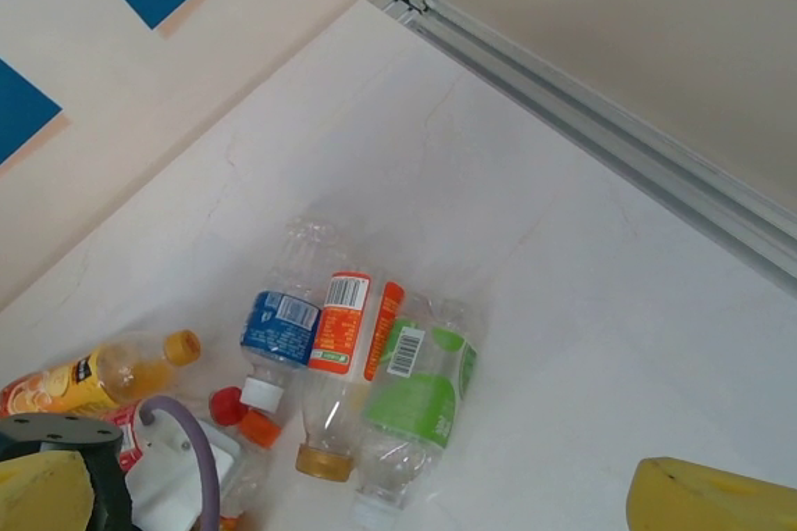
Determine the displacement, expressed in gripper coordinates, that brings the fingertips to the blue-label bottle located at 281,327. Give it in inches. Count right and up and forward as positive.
(-2.2, -5.6, +11.5)
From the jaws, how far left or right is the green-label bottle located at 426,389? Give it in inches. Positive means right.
+1.8
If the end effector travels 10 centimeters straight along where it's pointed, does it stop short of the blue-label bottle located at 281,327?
yes
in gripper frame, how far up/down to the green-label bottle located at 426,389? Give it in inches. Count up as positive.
-5.8
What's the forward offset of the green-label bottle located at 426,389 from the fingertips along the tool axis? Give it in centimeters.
22.0
